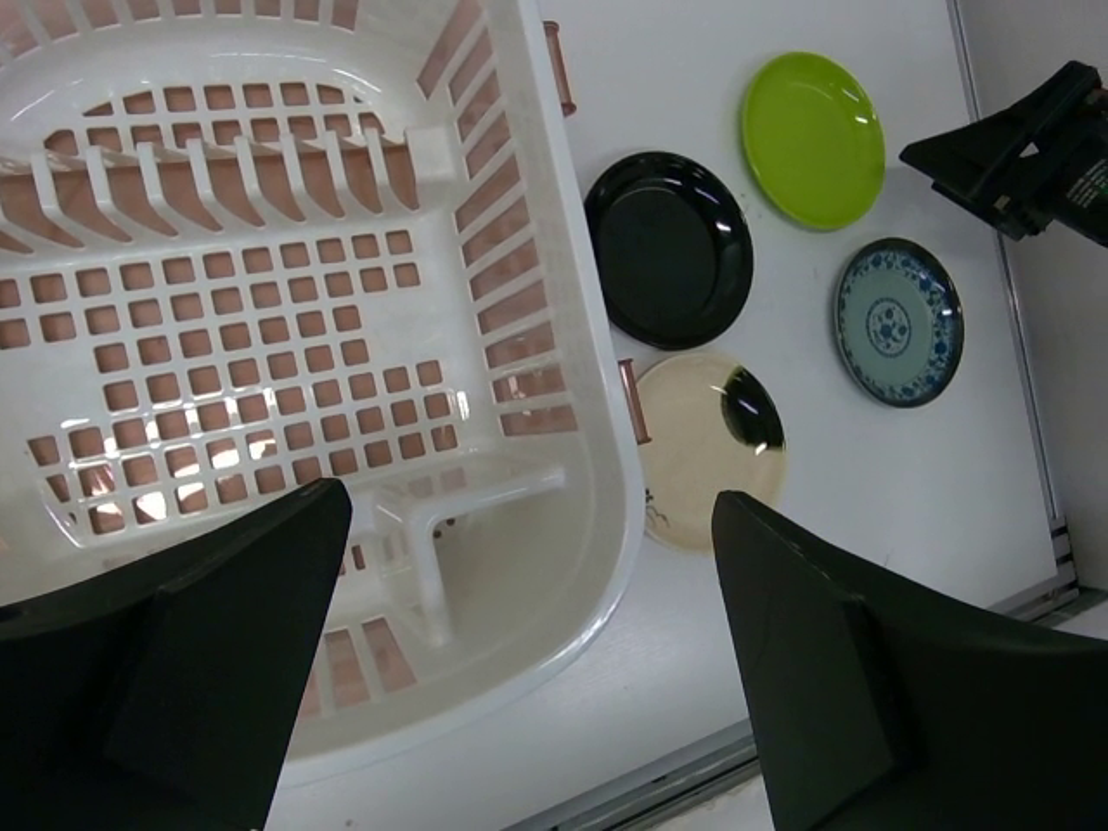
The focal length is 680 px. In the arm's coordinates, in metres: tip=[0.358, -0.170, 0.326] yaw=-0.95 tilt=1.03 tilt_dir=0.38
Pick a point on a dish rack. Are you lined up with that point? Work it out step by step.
Dish rack: at (298, 258)
Going straight down, the gripper lands at: (369, 492)
Error right in the image ~ -0.047 m
Error up in the image ~ 0.143 m
Image right, in the arm's axes = (cos(yaw), sin(yaw)) = (cos(-0.95), sin(-0.95)) = (0.582, -0.813)
Image up, in the arm's axes = (-sin(yaw), cos(yaw)) = (0.813, 0.582)
Move = error right * image right + error up * image up = -0.047 * (0.582, -0.813) + 0.143 * (0.813, 0.582) = (0.089, 0.121) m
Target = tip + move = (0.358, -0.170) + (0.089, 0.121) = (0.447, -0.049) m
Distance to move = sqrt(0.089**2 + 0.121**2) = 0.150 m
Lined up (within 0.02 m)? 0.150 >= 0.02, so no
